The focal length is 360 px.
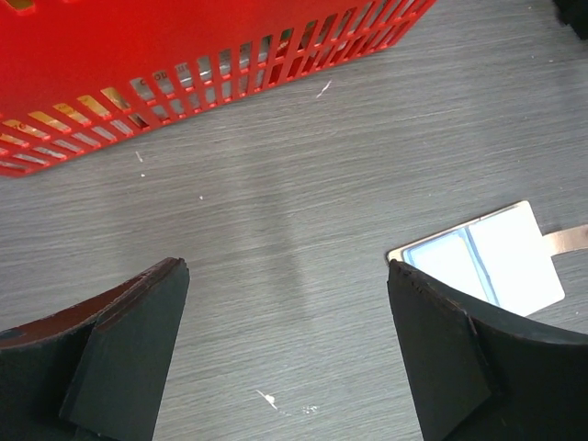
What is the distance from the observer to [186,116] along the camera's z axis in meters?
0.313

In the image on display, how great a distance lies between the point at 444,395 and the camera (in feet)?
0.312

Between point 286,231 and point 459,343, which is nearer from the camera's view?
point 459,343

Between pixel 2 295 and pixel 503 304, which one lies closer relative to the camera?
pixel 2 295

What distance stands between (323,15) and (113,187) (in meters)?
0.223

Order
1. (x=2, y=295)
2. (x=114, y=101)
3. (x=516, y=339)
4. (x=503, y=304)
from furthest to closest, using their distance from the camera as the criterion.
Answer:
(x=503, y=304) > (x=2, y=295) > (x=114, y=101) > (x=516, y=339)

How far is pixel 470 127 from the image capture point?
1.199ft

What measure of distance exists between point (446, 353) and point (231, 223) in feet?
0.829

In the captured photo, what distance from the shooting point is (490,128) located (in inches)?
14.48

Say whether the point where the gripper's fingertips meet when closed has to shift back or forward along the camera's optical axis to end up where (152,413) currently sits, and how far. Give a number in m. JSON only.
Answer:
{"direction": "back", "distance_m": 0.037}

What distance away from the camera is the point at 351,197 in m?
0.341

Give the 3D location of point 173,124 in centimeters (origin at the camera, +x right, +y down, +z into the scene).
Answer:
(-11.2, -9.0, 33.0)

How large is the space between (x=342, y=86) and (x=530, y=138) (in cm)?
20.5

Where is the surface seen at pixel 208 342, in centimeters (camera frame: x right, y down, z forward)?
(-7.5, 10.3, 31.1)

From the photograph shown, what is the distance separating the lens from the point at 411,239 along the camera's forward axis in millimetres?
344

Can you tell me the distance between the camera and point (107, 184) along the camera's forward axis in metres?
0.316

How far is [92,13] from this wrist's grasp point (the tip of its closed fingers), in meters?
0.137

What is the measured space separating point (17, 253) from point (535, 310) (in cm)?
47.3

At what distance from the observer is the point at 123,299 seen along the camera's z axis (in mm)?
97

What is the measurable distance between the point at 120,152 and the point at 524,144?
397mm

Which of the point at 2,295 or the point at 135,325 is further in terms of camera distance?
the point at 2,295

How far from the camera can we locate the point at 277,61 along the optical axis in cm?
27.6

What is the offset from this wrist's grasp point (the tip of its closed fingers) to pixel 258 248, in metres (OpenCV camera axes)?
(-0.029, 0.005, 0.176)

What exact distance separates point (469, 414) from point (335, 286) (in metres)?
0.249

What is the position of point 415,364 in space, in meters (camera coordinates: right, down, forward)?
(0.039, 0.046, 0.116)

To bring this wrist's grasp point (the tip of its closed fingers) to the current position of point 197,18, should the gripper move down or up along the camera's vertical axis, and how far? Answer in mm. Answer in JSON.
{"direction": "up", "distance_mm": 125}

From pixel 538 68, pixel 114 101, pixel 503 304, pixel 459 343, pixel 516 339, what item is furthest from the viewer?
pixel 538 68
